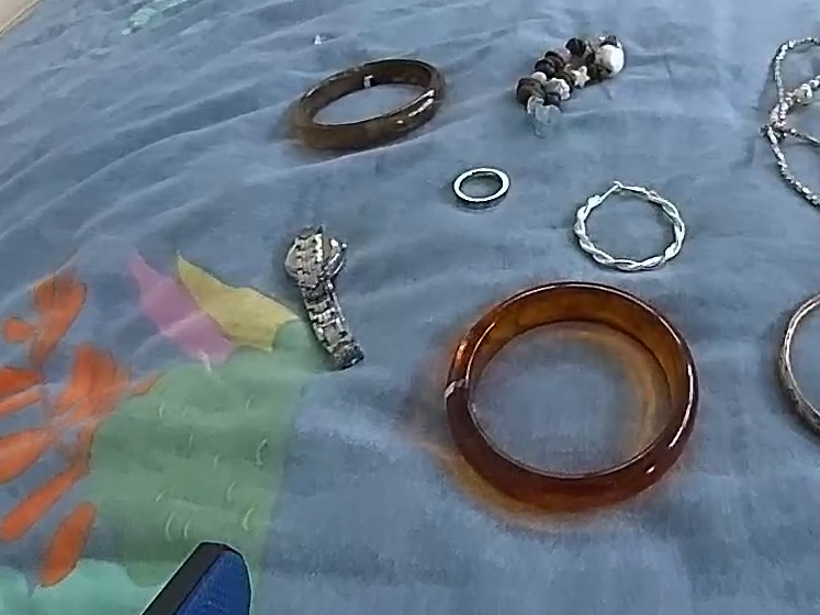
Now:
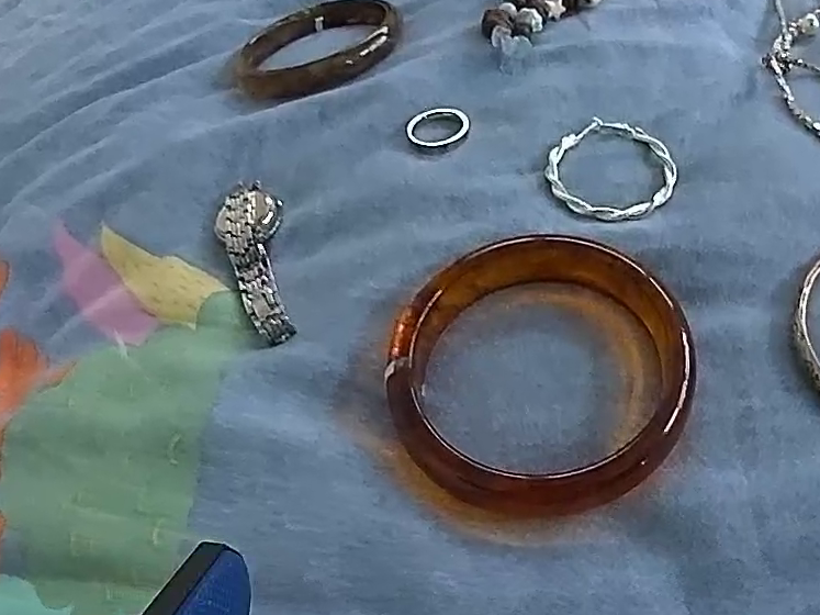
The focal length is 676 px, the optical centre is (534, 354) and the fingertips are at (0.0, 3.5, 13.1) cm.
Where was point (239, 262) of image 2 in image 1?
[309, 295]
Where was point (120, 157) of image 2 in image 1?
[191, 194]
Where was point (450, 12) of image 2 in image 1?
[487, 77]
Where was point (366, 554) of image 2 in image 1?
[429, 536]
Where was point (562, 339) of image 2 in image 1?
[589, 368]
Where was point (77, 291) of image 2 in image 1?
[155, 313]
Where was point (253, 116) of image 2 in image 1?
[315, 166]
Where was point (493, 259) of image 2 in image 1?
[532, 301]
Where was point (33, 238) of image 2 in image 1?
[110, 263]
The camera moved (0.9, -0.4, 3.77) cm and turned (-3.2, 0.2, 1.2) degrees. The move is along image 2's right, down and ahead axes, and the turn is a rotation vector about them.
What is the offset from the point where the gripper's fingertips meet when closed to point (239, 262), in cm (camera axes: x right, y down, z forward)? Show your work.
Same point in image 1: (309, 295)
Lens distortion: too large to triangulate
Depth by eye ≈ 19.1 cm
Right of the camera ≈ -9.0 cm
Down from the camera ≈ -2.8 cm
From the fingertips = (right, down, depth) − fingertips = (-9.0, -2.8, 19.1) − (0.0, 3.5, 13.1) = (-9.0, -6.3, 6.0) cm
If I closed now, would that point be between the fingertips? no
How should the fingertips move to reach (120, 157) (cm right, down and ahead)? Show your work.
Same point in image 1: (191, 194)
Lens distortion: too large to triangulate
Depth by eye ≈ 22.2 cm
Right of the camera ≈ -16.4 cm
Down from the camera ≈ -7.8 cm
From the fingertips = (right, down, depth) − fingertips = (-16.4, -7.8, 22.2) − (0.0, 3.5, 13.1) = (-16.4, -11.3, 9.1) cm
If I closed now, would that point be between the fingertips? no
